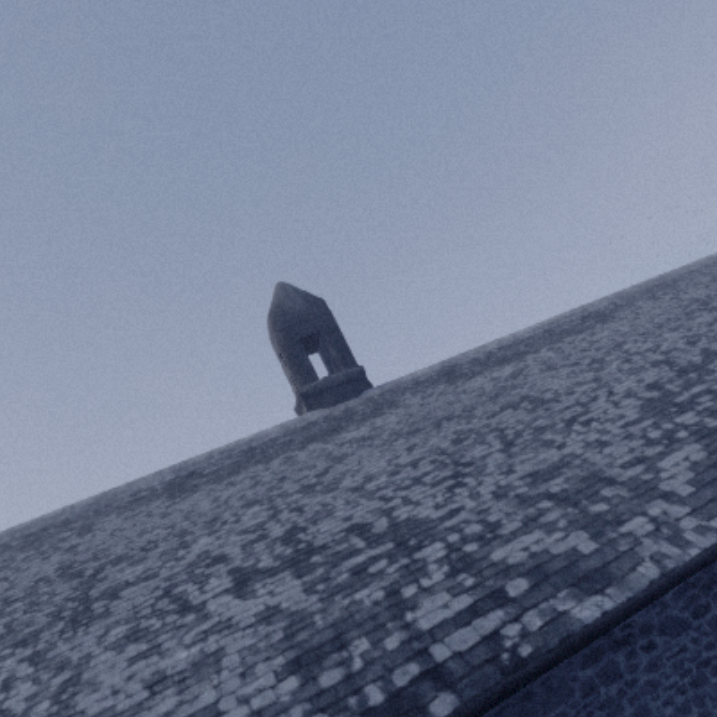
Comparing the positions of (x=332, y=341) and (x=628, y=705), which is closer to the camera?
(x=628, y=705)

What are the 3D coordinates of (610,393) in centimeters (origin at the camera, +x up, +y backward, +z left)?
(-80, -1192, -551)

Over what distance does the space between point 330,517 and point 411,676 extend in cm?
394

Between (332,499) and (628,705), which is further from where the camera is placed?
(332,499)

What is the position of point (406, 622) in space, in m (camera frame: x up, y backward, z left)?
(-3.56, -7.45, -0.66)

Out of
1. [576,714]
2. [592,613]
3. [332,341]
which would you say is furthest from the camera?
[332,341]

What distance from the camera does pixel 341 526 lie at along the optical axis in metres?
9.97

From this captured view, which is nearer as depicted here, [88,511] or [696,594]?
[696,594]

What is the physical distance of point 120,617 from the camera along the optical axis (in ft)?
30.1

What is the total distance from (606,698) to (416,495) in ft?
15.0

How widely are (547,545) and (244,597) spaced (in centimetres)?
466

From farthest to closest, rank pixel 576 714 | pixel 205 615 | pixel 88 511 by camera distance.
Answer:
pixel 88 511, pixel 205 615, pixel 576 714

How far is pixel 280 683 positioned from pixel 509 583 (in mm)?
3245

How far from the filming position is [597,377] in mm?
12803

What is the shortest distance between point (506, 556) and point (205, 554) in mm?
5309

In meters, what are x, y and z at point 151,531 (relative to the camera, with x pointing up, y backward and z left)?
(-3.43, -11.50, 3.96)

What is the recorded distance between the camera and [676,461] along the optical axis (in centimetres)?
907

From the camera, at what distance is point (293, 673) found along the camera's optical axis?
7.20 metres

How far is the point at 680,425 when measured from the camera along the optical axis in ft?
32.9

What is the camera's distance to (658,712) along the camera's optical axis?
6.37 metres

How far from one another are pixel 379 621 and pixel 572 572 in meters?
2.73

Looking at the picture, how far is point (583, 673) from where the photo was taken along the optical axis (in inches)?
256

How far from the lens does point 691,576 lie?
698 cm
